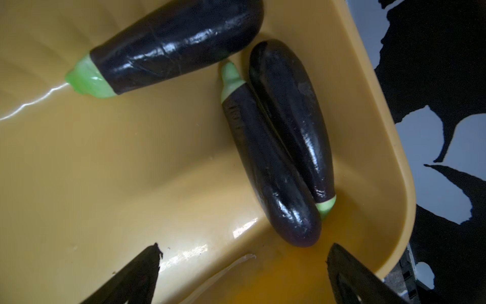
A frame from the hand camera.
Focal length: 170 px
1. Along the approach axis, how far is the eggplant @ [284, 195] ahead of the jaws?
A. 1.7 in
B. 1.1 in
A. 1.7 in
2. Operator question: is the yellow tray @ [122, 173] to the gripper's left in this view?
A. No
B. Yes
B. Yes
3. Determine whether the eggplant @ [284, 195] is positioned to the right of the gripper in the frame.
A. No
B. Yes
B. Yes
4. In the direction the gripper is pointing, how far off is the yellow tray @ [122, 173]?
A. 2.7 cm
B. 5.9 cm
B. 5.9 cm
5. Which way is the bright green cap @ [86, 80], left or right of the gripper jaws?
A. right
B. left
B. left
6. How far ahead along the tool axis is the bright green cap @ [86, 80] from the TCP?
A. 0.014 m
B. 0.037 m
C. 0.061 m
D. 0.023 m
C. 0.061 m
